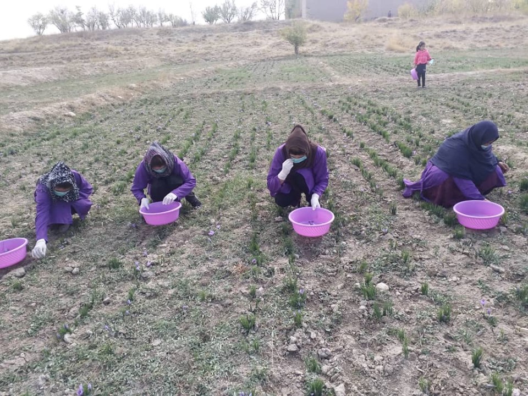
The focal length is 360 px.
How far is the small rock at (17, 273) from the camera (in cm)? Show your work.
Edges: (7, 276), (25, 271)
Physical span: about 21.6 cm
Span in the image = sqrt((25 - 7)^2 + (276 - 271)^2) = 19 px
Distance from the camera = focal length * physical span / span in the image = 360 * 21.6 / 19 = 409.3 cm
